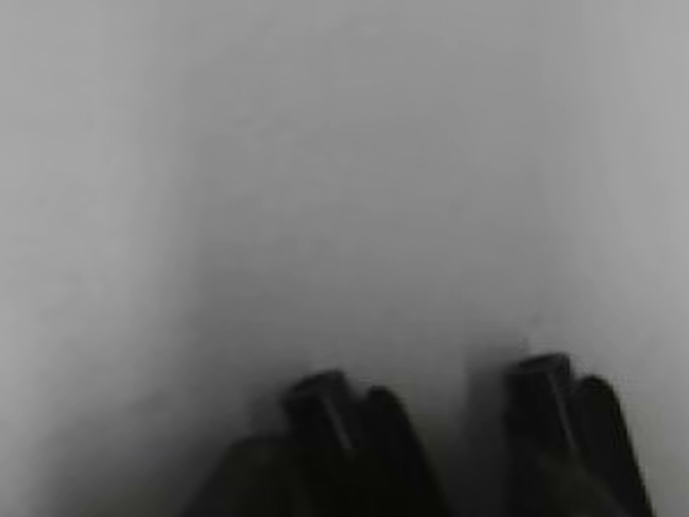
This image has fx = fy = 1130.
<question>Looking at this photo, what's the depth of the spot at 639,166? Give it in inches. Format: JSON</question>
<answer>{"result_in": 5.2}</answer>
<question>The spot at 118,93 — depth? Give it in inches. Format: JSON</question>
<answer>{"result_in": 4.8}</answer>
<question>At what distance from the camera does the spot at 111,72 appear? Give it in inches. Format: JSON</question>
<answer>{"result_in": 4.7}</answer>
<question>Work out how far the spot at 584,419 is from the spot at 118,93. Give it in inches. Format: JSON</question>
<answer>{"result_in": 2.4}</answer>
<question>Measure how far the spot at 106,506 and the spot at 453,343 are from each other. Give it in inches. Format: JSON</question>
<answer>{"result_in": 1.6}</answer>
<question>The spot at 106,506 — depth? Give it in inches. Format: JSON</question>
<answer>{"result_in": 4.8}</answer>
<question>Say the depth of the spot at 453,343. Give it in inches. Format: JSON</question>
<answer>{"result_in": 5.0}</answer>
